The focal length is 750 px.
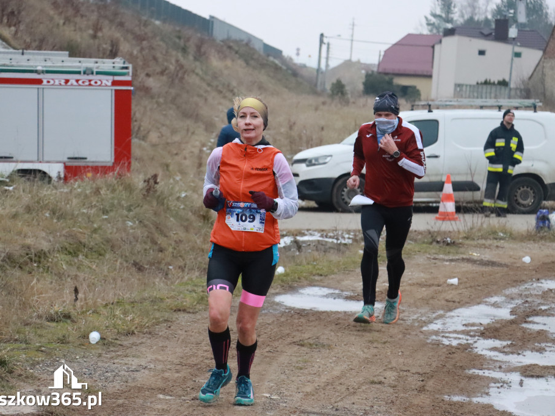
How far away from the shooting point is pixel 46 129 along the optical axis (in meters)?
14.9

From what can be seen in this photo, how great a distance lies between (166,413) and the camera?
453 centimetres

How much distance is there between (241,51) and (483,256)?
4887cm

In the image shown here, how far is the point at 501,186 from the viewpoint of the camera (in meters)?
15.4

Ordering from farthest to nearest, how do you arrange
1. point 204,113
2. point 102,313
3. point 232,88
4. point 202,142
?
point 232,88 > point 204,113 > point 202,142 > point 102,313

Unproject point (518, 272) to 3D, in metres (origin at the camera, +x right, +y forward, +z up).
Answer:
(3.20, 9.90, -0.86)

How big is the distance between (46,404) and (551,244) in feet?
32.0

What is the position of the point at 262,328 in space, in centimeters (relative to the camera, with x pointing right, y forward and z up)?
(-14, 688, -111)

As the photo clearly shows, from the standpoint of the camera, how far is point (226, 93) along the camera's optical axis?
39885mm

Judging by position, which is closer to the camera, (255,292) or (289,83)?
(255,292)

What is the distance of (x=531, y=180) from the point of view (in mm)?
16651

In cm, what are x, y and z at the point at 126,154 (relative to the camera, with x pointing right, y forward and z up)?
(-309, 1530, 111)

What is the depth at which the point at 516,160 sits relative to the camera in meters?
15.2

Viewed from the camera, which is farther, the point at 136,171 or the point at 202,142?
the point at 202,142

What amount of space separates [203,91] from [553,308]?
30.2 m

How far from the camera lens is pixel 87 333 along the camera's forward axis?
6146mm

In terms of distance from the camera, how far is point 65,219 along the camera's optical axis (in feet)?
34.6

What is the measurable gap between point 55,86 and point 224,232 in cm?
1125

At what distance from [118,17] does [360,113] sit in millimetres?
12904

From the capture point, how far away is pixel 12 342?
5.77m

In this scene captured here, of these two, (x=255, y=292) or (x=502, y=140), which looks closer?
(x=255, y=292)

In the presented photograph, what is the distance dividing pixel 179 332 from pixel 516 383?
2.86m

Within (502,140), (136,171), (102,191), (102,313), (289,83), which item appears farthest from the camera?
(289,83)
